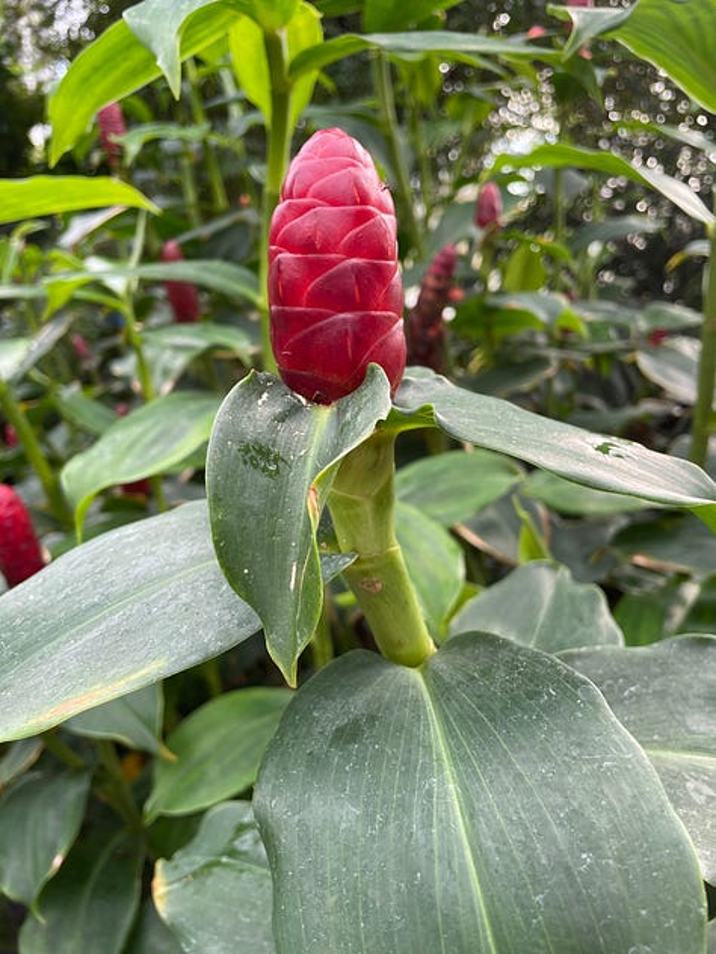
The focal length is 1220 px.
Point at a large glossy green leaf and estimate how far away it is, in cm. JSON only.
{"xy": [280, 494], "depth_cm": 35.6}
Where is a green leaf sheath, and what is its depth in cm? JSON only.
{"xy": [376, 550], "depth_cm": 44.1}
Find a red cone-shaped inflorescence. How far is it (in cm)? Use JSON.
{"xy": [336, 272], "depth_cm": 38.6}
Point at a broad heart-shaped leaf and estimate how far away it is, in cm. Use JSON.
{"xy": [469, 812], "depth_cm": 37.8}
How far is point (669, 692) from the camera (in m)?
0.458
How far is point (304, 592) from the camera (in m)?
0.342
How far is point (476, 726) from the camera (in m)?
0.402
